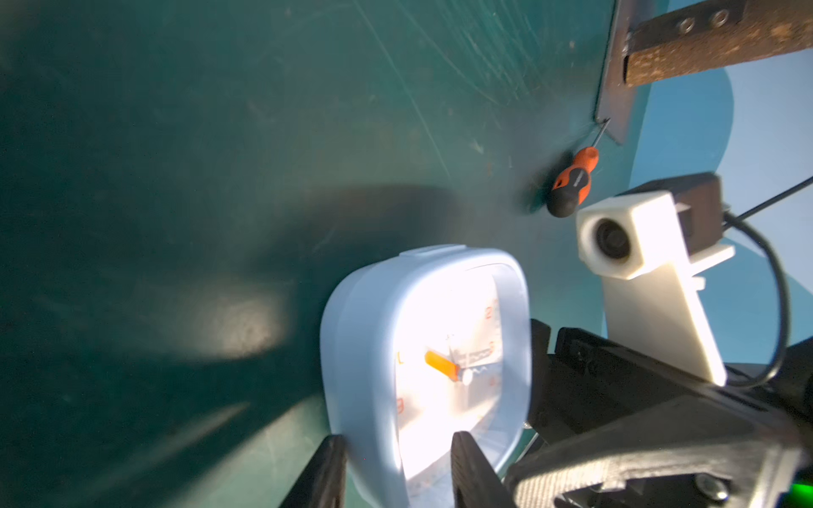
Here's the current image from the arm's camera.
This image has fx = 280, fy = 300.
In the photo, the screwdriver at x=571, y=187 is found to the right of the gripper.
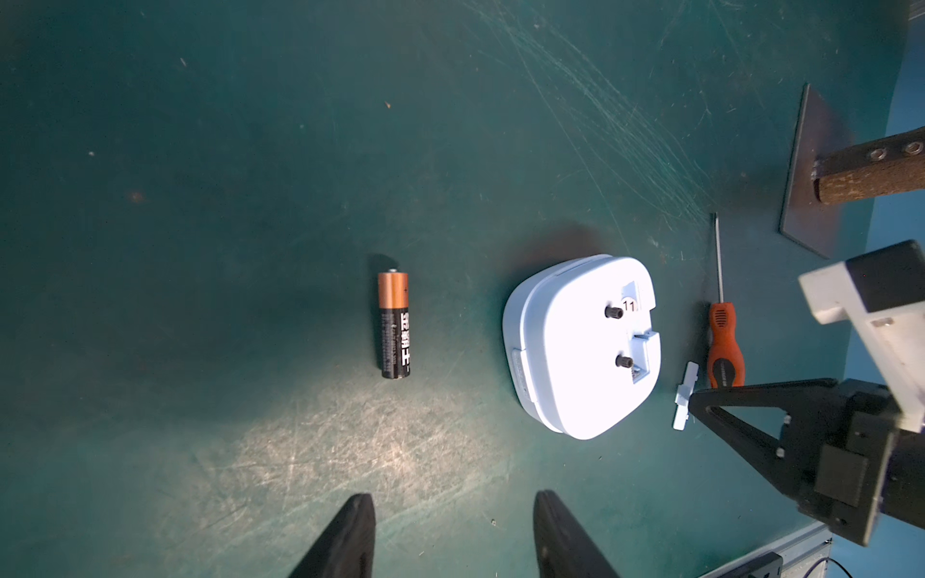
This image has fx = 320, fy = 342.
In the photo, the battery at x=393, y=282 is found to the left of the gripper.
